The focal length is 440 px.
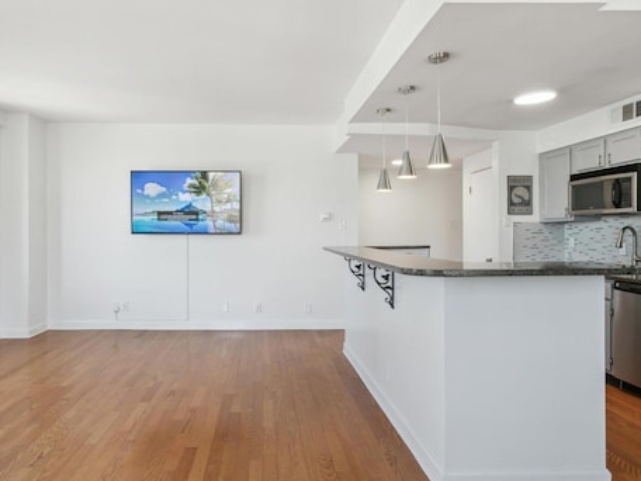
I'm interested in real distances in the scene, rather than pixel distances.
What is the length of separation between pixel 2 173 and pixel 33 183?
0.34 metres

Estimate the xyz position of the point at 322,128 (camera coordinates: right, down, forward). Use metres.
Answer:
(0.01, -1.42, 5.58)

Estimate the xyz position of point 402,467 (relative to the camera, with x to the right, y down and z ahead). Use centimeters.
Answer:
(43, 120, 243)

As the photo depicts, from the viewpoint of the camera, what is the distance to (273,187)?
18.1ft

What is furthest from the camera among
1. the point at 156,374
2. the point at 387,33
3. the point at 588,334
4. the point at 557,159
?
the point at 557,159

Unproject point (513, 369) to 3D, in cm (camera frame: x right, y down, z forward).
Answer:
(93, 62, 227)

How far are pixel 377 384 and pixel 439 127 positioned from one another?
235 cm

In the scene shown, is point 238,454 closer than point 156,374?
Yes

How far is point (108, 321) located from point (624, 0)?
5.56 metres

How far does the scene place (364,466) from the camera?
2428 mm

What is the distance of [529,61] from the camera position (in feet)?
9.29

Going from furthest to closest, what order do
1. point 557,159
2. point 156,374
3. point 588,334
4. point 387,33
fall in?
point 557,159 → point 156,374 → point 387,33 → point 588,334

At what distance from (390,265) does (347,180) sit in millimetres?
3390

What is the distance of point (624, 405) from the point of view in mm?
3424

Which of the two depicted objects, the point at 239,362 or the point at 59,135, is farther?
the point at 59,135

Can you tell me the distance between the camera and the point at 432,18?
2.17 m

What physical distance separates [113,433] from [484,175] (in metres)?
4.76

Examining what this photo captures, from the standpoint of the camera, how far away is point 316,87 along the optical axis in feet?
13.4

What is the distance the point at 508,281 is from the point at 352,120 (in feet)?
7.90

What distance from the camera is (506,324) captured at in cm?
226

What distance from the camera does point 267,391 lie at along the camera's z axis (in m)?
3.47

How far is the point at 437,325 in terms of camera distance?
2.26m

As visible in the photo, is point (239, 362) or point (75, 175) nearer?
point (239, 362)
